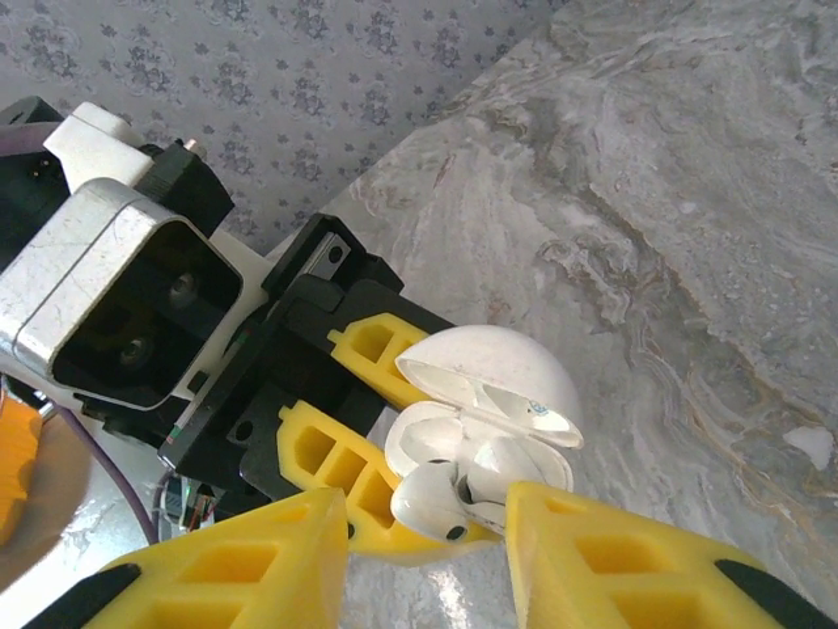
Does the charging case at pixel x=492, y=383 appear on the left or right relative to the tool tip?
right
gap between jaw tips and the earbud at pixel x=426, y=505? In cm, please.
1.2cm
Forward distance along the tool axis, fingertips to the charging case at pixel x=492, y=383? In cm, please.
1.9cm
